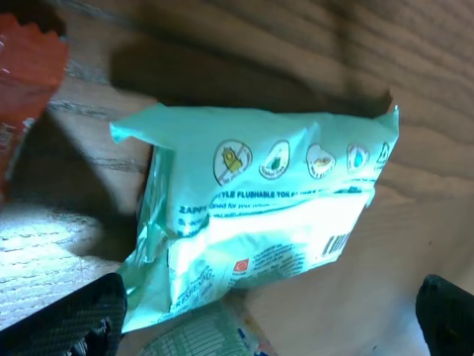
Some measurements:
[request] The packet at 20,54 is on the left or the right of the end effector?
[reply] Left, that's it.
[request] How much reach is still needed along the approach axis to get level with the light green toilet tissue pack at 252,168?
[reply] 1.7 centimetres more.
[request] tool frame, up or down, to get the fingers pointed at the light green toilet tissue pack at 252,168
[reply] It's up.
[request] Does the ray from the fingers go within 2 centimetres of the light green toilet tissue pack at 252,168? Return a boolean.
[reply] false
